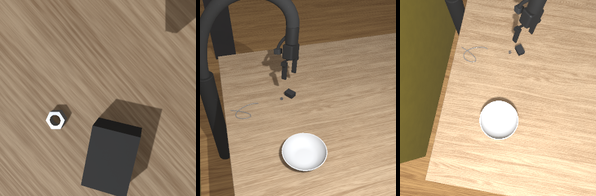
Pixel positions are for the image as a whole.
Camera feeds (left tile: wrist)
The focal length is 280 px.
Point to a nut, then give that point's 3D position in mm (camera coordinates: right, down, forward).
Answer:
[53,122], at (-34, 19, 206)

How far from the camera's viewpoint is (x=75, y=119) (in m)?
0.21

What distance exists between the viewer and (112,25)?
18.9 centimetres

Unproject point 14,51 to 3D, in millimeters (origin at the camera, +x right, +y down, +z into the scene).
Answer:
(-63, -35, 205)

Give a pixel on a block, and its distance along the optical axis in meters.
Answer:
(111,156), 0.182 meters

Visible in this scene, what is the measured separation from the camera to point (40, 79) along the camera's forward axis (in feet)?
0.67

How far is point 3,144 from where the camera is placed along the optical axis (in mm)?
221

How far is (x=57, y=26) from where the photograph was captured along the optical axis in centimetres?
19.6

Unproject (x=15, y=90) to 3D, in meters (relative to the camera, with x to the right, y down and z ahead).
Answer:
(-0.064, -0.006, 0.211)

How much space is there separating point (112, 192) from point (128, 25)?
112mm

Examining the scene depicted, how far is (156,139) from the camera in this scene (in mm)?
197

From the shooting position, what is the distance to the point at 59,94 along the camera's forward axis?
0.672ft

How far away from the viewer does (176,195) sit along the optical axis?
20.1 cm
